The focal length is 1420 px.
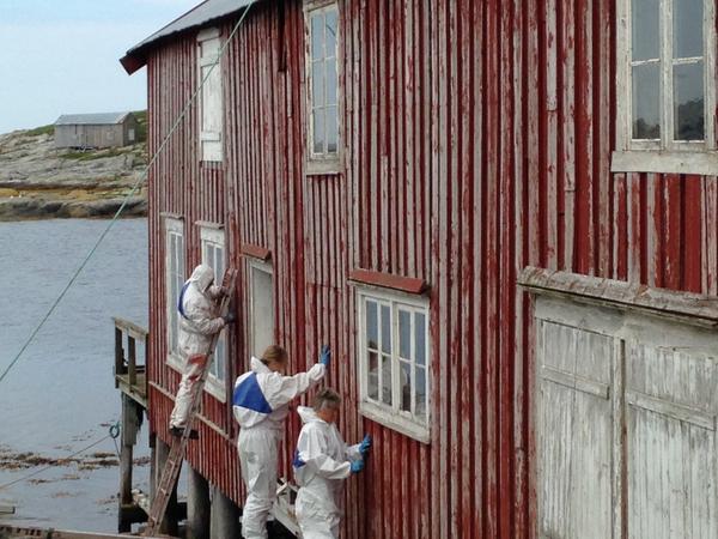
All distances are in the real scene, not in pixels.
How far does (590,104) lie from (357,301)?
4222 mm

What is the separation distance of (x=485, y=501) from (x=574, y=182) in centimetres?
266

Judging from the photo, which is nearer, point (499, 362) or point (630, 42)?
point (630, 42)

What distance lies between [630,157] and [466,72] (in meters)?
2.31

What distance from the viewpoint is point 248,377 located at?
13.1 m

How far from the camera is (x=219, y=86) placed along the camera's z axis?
17094 millimetres

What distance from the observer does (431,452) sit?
11188 mm

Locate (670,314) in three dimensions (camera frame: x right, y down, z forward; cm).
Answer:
(175, 25, 797)

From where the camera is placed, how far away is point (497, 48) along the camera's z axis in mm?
9922

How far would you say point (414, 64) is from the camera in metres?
11.3

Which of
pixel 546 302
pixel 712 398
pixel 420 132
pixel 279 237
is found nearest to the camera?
pixel 712 398

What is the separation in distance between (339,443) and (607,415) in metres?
3.84

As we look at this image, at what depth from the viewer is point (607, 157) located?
859cm

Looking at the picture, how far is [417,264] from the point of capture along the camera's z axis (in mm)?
11273

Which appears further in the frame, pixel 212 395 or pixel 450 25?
pixel 212 395

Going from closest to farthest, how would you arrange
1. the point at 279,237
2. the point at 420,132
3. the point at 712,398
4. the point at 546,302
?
the point at 712,398 → the point at 546,302 → the point at 420,132 → the point at 279,237

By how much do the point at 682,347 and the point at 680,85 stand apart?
58.2 inches

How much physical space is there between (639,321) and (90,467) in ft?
84.0

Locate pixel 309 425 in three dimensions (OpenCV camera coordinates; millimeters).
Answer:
(-414, 1301, 11812)

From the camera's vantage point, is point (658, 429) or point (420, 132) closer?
point (658, 429)

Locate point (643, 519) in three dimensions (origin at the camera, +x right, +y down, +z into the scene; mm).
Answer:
(1685, 1479, 8406)

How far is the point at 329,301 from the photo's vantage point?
521 inches

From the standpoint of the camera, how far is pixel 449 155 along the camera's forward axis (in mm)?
10664
